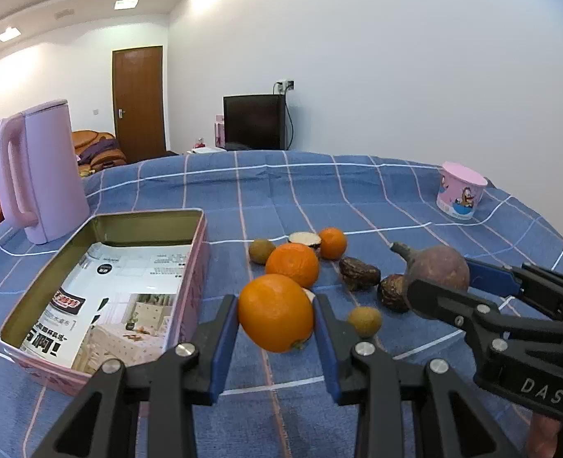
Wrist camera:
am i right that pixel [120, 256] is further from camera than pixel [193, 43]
no
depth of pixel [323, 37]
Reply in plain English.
It's 1.22 metres away.
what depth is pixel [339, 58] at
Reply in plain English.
1.22 metres or so.
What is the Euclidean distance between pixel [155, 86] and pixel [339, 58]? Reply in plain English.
I get 3.55 metres.
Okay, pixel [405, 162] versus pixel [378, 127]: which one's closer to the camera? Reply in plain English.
Should be pixel [405, 162].
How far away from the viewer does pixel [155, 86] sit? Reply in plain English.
Approximately 3.36 metres.
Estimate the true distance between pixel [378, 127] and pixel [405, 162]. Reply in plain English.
It's about 0.87 metres.
